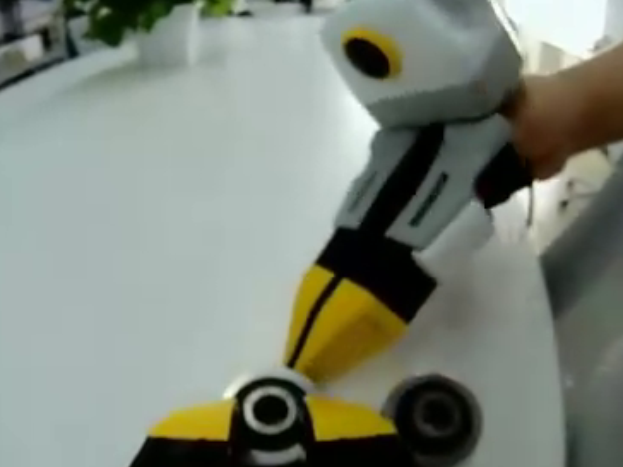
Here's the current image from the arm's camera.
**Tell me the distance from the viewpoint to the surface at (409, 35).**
0.119 m

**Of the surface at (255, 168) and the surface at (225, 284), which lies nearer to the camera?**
the surface at (225, 284)

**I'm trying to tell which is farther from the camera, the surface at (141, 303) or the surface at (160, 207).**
the surface at (160, 207)

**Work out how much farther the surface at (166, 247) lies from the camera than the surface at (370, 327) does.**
0.085 m

